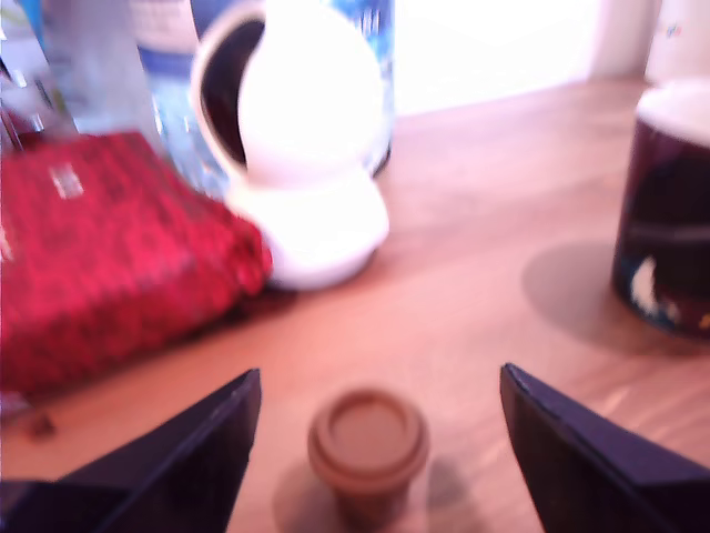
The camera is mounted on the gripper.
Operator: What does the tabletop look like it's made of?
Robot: It seems to be made of wood, or something with a wood-like finish.
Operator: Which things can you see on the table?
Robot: There is a small brown capsule-like object, a red patterned fabric item, a white rounded device, a dark mug-like cup and what look like plastic bottles at the back.
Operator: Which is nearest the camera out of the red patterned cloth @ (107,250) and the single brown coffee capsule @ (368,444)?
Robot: The single brown coffee capsule.
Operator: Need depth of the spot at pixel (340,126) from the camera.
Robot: 19.6 cm.
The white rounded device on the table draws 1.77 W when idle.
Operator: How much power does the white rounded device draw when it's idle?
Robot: 1.77 W
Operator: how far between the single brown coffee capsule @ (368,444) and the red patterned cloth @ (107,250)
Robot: 11.8 cm.
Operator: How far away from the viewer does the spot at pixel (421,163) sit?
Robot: 34.7 cm.
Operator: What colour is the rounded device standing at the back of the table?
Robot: White, with a dark face
